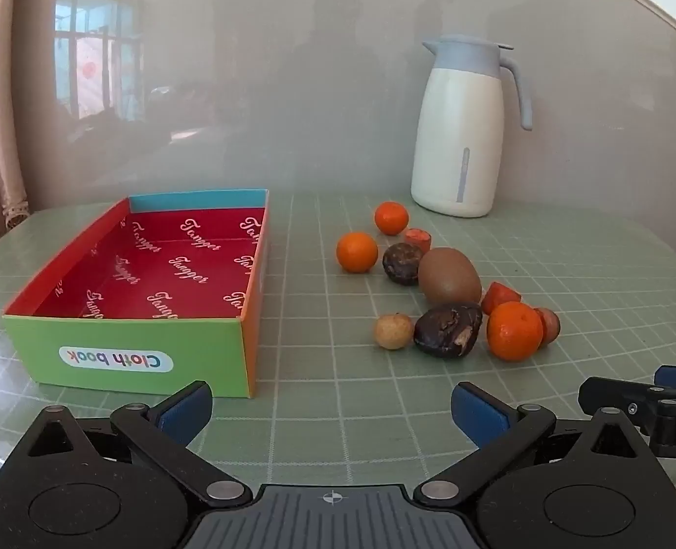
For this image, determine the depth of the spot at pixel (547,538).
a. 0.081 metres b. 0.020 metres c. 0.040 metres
c
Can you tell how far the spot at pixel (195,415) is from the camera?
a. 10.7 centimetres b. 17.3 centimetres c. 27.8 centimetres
a
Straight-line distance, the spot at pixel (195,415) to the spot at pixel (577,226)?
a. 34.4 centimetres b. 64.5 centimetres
b
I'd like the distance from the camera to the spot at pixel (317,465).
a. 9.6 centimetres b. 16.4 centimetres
b
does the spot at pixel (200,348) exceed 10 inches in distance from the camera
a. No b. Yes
a
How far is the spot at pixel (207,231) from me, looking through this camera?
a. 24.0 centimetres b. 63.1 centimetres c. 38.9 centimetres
c
